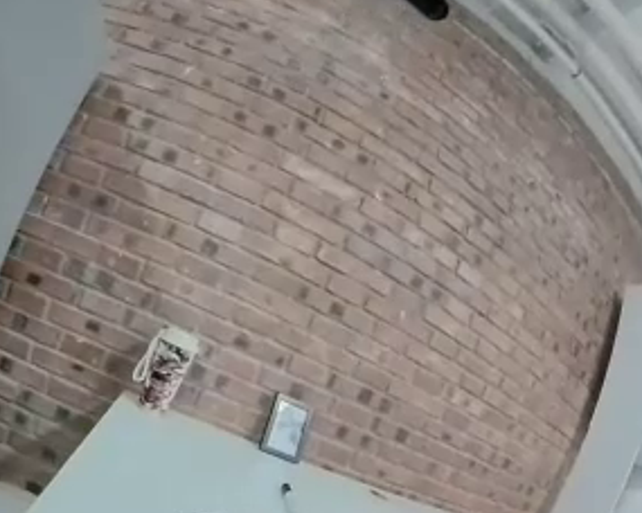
Q1. How far do you reckon the spot at pixel (66, 313) is from the spot at pixel (138, 367), in centimeters?
A1. 24.0

Q2. How far from the camera would you say the spot at pixel (136, 374) is, in centimeters?
A2. 59.5

Q3. distance from the spot at pixel (271, 444) to the spot at pixel (136, 374), in centimeters?
A3. 36.8

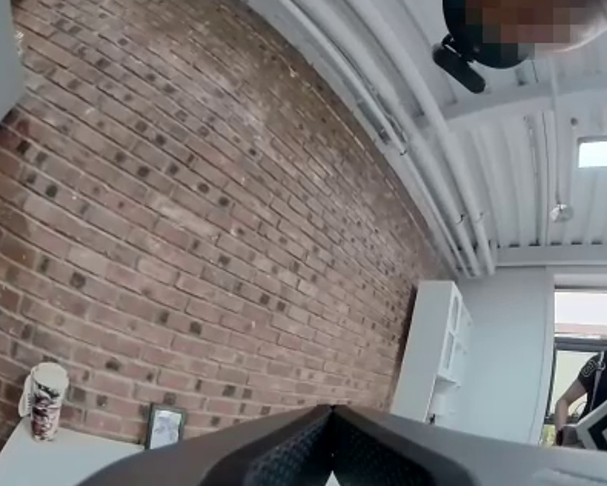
Q4. How far do you reckon the spot at pixel (458, 399) is from the spot at pixel (484, 169), in centimeters?
A4. 212.6

Q5. How far from the camera would you say the spot at pixel (484, 169) is, in centimeters?
A5. 158.4

Q6. distance from the spot at pixel (281, 109) to the spot at pixel (358, 136), in centimeters?
A6. 54.7

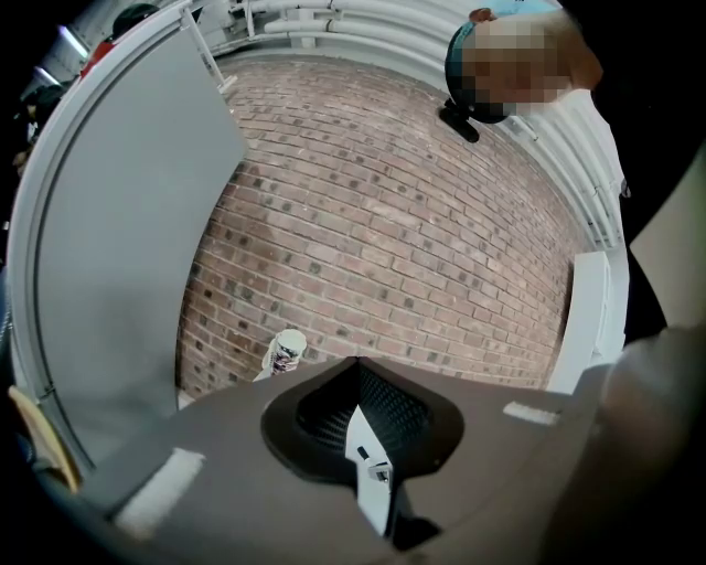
Q7. How far do you reckon the spot at pixel (359, 121) is from the spot at pixel (276, 228), in centimeters?
A7. 60.5

Q8. How far from the camera would you say the spot at pixel (205, 295) is, in centimeters?
A8. 51.8

Q9. distance from the spot at pixel (292, 162) to the spot at pixel (217, 317), in centimeters?
A9. 66.1

